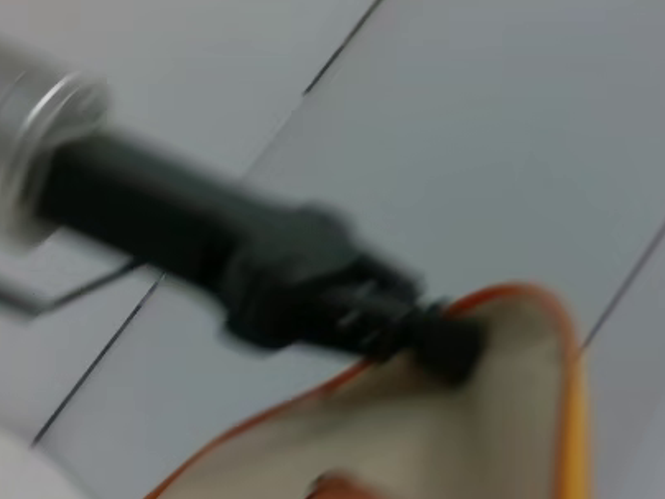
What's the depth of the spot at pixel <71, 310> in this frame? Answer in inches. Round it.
About 34 inches.
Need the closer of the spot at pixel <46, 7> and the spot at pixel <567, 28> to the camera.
I'd say the spot at pixel <46, 7>.
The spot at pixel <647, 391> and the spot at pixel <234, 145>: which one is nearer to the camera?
The spot at pixel <647, 391> is nearer the lens.
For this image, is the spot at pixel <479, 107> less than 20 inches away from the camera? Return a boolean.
false
